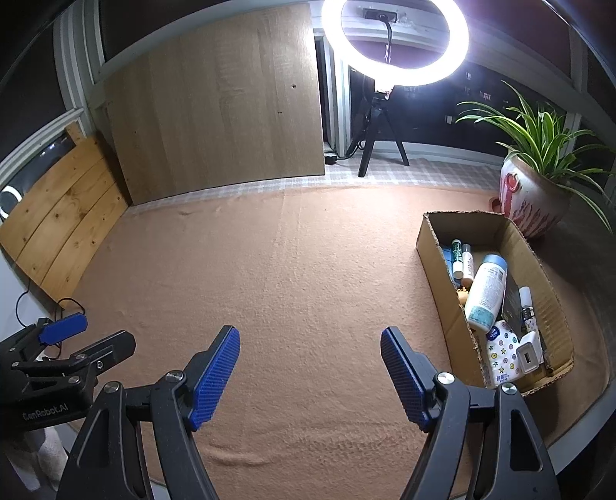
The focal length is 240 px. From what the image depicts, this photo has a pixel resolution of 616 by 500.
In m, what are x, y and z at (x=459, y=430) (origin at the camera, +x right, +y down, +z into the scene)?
(0.042, 0.046, 0.045)

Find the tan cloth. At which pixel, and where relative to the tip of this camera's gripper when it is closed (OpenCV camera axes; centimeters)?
(289, 269), offset (-2.9, -3.3, 20.9)

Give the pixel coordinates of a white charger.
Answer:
[526, 356]

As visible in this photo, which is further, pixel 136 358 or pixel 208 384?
pixel 136 358

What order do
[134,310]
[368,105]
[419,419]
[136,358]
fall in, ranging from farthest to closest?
1. [368,105]
2. [134,310]
3. [136,358]
4. [419,419]

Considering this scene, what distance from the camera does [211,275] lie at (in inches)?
13.62

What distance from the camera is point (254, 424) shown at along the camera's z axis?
208mm

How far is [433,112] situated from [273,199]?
1.668ft

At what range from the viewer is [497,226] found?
30.1 centimetres

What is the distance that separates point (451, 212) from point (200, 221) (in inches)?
17.64

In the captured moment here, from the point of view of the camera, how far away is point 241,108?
407 mm

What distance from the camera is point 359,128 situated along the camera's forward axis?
52.3cm

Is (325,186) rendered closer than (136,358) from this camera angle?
No

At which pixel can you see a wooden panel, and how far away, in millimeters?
(216, 108), 403 millimeters

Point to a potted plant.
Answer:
(535,200)

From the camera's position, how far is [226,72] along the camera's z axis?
35.1 centimetres

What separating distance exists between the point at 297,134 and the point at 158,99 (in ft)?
1.174

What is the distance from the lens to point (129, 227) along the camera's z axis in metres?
0.477

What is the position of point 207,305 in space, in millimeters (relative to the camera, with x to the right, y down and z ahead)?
(-142, 54, 311)

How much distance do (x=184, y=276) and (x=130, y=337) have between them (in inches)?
9.53

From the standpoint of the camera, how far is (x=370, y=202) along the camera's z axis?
423 millimetres

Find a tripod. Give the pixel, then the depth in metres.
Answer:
(374, 118), 0.415 metres

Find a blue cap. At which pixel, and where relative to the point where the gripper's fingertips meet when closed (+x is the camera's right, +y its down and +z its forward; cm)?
[495,259], offset (26.6, -4.7, 13.4)
